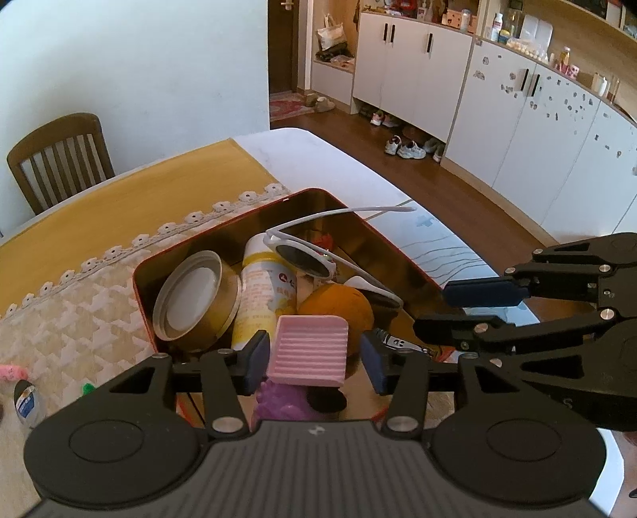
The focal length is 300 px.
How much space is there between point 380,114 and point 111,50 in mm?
2068

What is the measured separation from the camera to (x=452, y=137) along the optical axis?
1693 millimetres

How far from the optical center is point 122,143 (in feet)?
2.855

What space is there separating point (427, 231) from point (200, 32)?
104.4 centimetres

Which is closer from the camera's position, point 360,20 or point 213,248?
point 213,248

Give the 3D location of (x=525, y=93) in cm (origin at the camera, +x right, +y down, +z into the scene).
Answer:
(114.7, -94.5, 111.7)

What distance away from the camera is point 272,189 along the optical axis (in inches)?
14.35

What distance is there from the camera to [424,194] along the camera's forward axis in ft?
5.418

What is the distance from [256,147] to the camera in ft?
1.453

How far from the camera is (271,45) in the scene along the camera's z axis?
2190 millimetres

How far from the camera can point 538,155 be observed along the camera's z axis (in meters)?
1.236

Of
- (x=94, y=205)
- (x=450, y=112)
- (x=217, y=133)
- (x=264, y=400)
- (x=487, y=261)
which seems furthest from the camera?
(x=450, y=112)

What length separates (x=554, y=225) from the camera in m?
1.324

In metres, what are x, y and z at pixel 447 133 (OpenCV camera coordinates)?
(0.877, -0.886, 1.706)

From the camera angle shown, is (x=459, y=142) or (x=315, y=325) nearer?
(x=315, y=325)

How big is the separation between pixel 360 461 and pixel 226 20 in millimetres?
1222

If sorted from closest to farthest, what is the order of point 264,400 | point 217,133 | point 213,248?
point 264,400 → point 213,248 → point 217,133

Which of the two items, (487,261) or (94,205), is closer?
(94,205)

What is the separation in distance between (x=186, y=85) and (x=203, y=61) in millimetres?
110

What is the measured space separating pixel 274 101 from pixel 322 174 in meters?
2.565

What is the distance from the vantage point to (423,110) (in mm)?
1767

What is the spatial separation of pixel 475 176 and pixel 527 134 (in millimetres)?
486

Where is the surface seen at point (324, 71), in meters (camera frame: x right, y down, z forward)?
(0.082, -1.827, 2.356)
